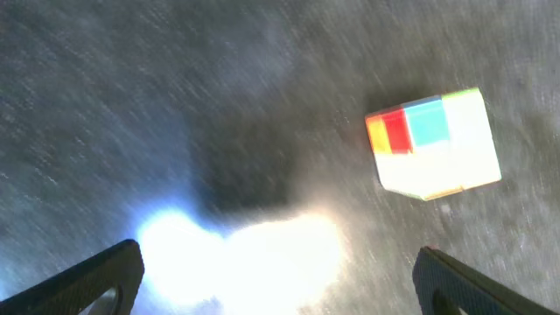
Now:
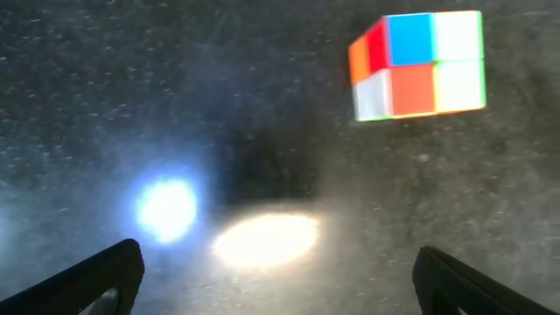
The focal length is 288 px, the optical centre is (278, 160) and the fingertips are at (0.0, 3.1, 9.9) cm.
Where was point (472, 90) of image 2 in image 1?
[488, 166]
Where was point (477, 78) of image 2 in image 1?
[491, 156]
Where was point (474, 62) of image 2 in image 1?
[486, 143]
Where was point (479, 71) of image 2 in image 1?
[491, 150]
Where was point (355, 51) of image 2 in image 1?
[375, 129]
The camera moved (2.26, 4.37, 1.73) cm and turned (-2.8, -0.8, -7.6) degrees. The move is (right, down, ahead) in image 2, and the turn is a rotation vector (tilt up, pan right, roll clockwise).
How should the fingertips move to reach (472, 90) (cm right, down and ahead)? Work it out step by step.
Same point in image 1: (488, 166)
Lens distortion: small
Corrected for the turn = (488, 166) rotated by (2.8, 0.8, 7.6) degrees = (492, 180)
Parallax in y = 180 - 90 = 90 px
Pixels from centre = 180 - 160 = 20 px
Depth = (focal length × move down - pixels from centre × move ahead) / parallax = (288 × 4.37 - 20 × 1.73) / 90 = (1258.56 - 34.6) / 90 = 1223.96 / 90 = 13.6 cm
Right of the camera ≈ 9.3 cm
Down from the camera ≈ -3.4 cm
From the fingertips = (right, down, depth) - fingertips = (9.3, -3.4, 13.6) - (0.0, 3.1, 9.9) = (9.3, -6.5, 3.7) cm
Between the fingers? no
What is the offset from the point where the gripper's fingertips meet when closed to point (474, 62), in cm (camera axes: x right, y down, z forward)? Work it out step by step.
Same point in image 1: (486, 143)
Lens distortion: small
Corrected for the turn = (486, 143) rotated by (2.8, 0.8, 7.6) degrees = (494, 157)
Parallax in y = 157 - 62 = 95 px
Pixels from centre = 157 - 160 = -3 px
Depth = (focal length × move down - pixels from centre × move ahead) / parallax = (288 × 4.37 - (-3) × 1.73) / 95 = (1258.56 - (-5.19)) / 95 = 1263.75 / 95 = 13.3 cm
Right of the camera = (x - centre x) × depth / focal length = (474 - 278) × 13.3 / 288 = 9.1 cm
Down from the camera = (y - centre y) × depth / focal length = (62 - 160) × 13.3 / 288 = -4.5 cm
From the fingertips = (right, down, depth) - fingertips = (9.1, -4.5, 13.3) - (0.0, 3.1, 9.9) = (9.1, -7.6, 3.4) cm
Between the fingers? no
